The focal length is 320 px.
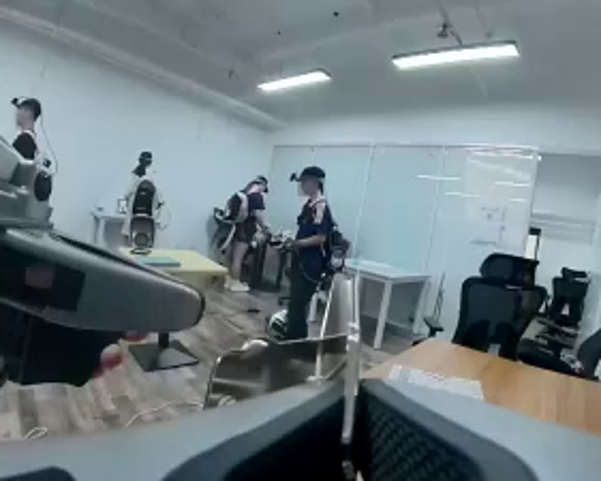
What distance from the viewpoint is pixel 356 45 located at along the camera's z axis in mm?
3685

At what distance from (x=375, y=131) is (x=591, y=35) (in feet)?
9.529

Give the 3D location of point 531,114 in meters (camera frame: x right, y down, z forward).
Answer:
(2.473, -1.380, 2.772)

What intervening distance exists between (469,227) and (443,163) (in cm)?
86.6

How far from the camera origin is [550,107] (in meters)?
2.612

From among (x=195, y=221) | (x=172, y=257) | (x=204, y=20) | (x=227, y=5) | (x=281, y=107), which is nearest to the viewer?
(x=172, y=257)

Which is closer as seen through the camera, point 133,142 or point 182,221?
point 133,142

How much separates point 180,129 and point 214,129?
577mm

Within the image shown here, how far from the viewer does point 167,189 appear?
4.737 meters

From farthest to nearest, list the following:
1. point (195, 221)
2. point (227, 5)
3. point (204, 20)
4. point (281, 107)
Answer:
point (281, 107)
point (195, 221)
point (204, 20)
point (227, 5)

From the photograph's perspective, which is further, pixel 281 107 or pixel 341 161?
pixel 281 107

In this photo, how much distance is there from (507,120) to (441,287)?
203.8 centimetres

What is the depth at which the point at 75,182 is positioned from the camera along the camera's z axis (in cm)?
389.5

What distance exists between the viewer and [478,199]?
3227 millimetres

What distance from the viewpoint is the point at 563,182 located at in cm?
279.7

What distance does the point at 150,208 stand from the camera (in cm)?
393.2

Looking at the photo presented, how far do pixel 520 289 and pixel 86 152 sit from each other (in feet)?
16.132

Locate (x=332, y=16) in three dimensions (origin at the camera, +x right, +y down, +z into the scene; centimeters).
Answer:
(31.5, -280.7, 349.1)

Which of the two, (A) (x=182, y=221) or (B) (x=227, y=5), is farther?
(A) (x=182, y=221)

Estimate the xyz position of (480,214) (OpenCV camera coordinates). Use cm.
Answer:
(198.8, -27.7, 320.4)

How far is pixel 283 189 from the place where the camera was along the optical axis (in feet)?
17.688

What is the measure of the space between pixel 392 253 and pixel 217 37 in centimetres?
411.3

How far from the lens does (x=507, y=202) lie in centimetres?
299.8
